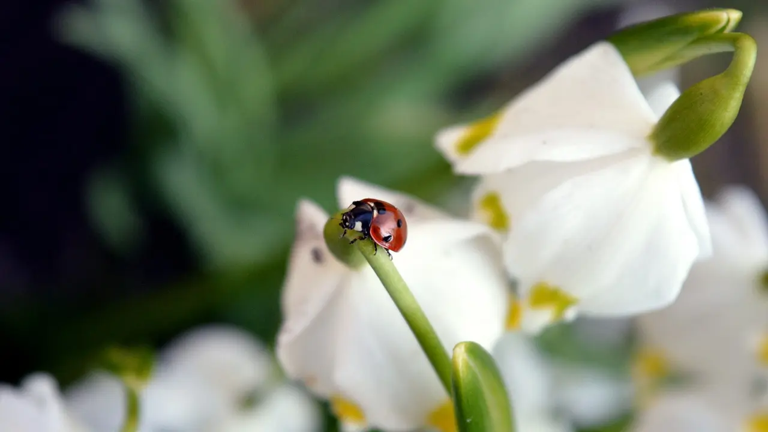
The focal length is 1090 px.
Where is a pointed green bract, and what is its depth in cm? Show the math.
Position in the image: (671, 38)
Edges: (622, 55), (740, 17)
Size in the image = √((740 - 622)² + (55 - 17)²) = 124 px
Real size ≈ 1.2 cm
Depth = focal length · real size / size in the image = 1090 · 1.2 / 124 = 10.5 cm
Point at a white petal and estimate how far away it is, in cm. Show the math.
Position in the image: (569, 114)
Edges: (457, 166), (636, 86)
Size in the image = √((636 - 457)² + (166 - 86)²) = 196 px
Real size ≈ 1.9 cm
Depth = focal length · real size / size in the image = 1090 · 1.9 / 196 = 10.6 cm
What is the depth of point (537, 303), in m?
0.11
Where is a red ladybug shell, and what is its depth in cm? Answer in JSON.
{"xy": [387, 225], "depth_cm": 9.9}
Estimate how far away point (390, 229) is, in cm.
9.9
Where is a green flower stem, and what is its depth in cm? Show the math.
Position in the image: (409, 309)
Edges: (366, 240), (451, 388)
Size in the image = √((451 - 366)² + (388 - 240)²) = 171 px
Real size ≈ 1.5 cm
Depth = focal length · real size / size in the image = 1090 · 1.5 / 171 = 9.6 cm
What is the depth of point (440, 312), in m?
0.11
